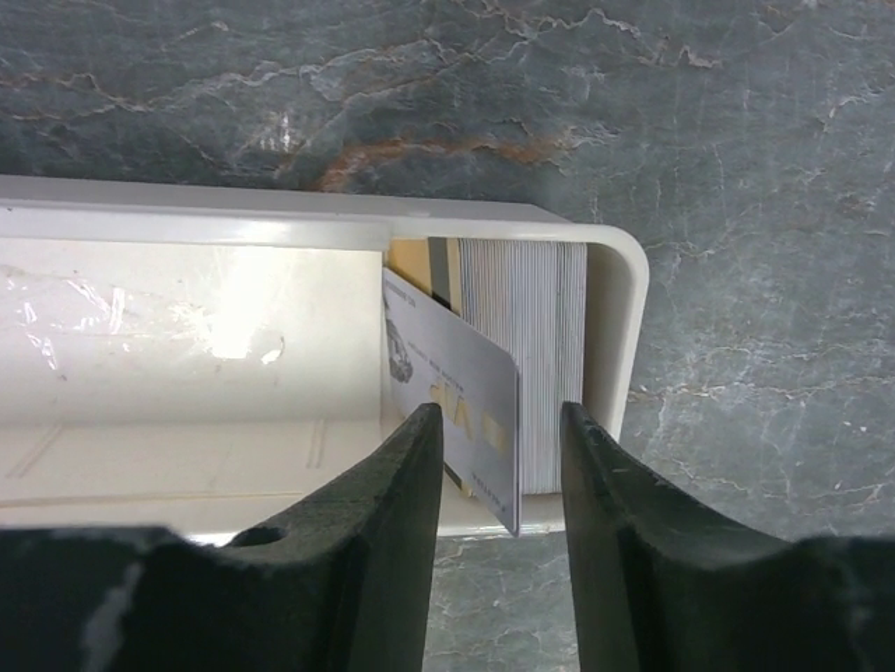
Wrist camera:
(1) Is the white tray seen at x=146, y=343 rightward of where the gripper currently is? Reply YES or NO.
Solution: NO.
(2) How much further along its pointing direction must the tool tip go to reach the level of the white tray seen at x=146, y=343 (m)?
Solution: Roughly 0.046 m ahead of the tips.
